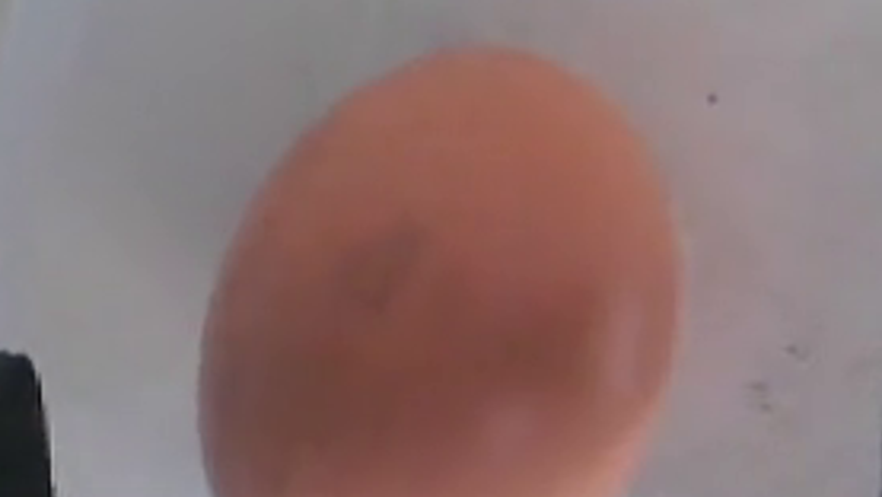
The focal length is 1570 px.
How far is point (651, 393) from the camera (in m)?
0.14
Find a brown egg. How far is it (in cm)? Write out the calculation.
Position in the image: (437, 342)
Endpoints: (223, 264), (647, 423)
Size in the image = sqrt((647 - 223)^2 + (423 - 264)^2) = 453 px
True size: about 4.1 cm
Distance from the camera = focal length * true size / size in the image = 1570 * 4.1 / 453 = 14.2 cm
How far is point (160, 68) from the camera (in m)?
0.19
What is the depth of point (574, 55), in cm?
16.6
